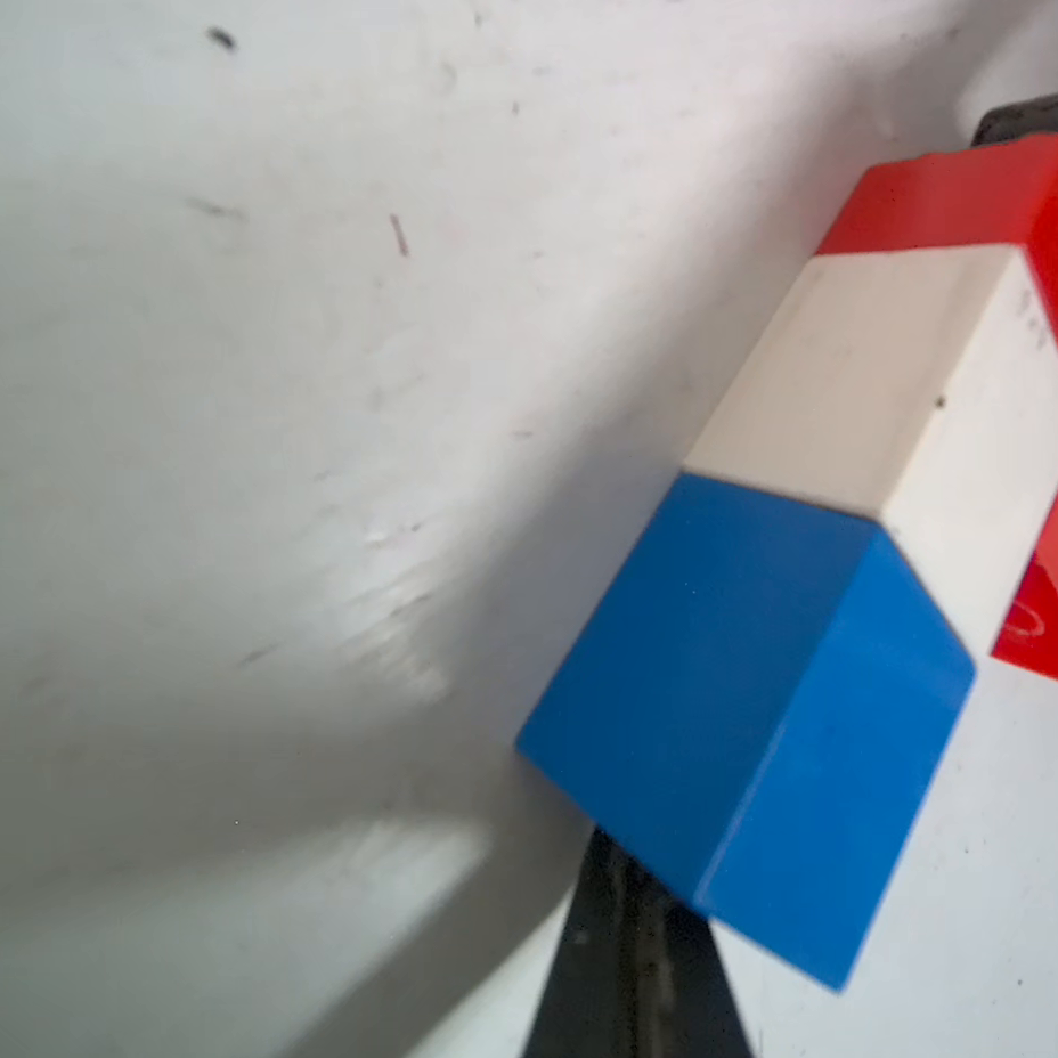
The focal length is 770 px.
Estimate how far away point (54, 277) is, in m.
0.058
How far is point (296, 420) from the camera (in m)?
0.070
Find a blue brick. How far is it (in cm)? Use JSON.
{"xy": [740, 725], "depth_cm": 7.8}
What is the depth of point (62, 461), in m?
0.060
